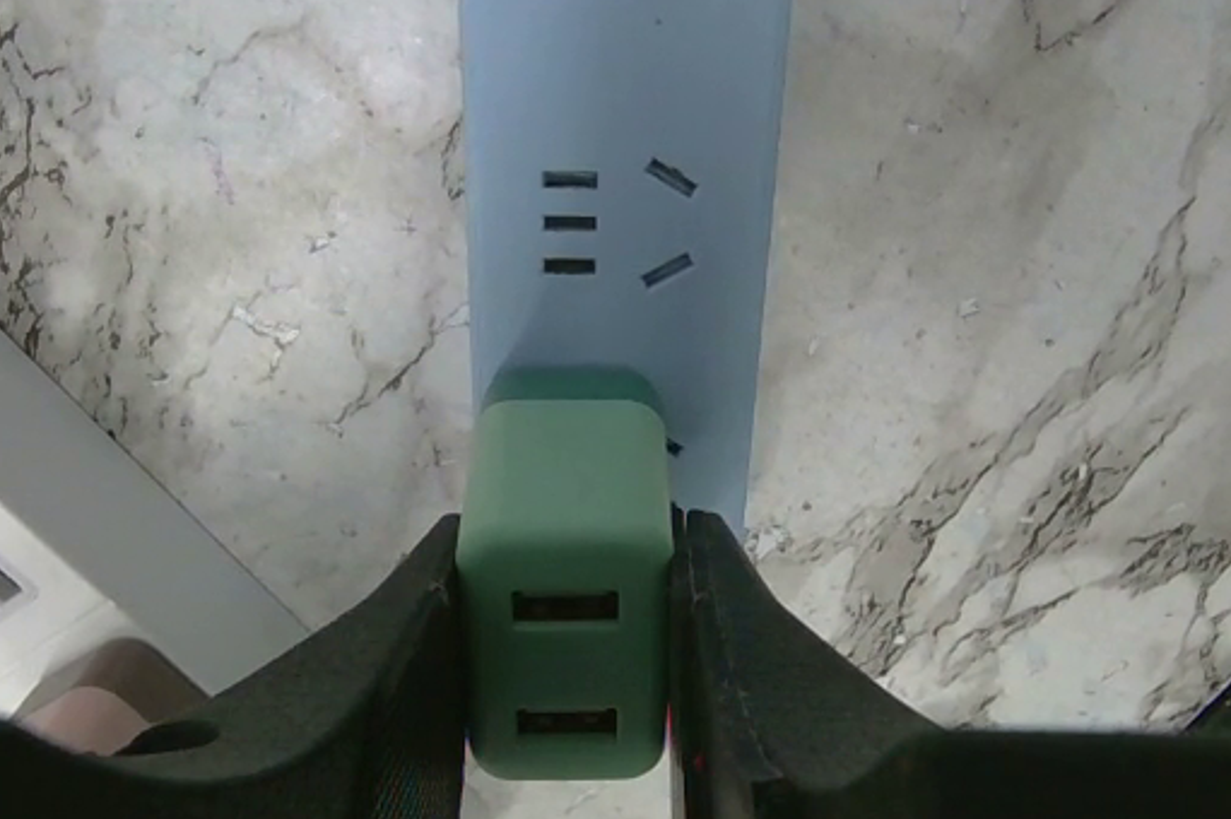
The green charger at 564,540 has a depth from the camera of 0.12 m.
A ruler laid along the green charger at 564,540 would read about 0.06 m.
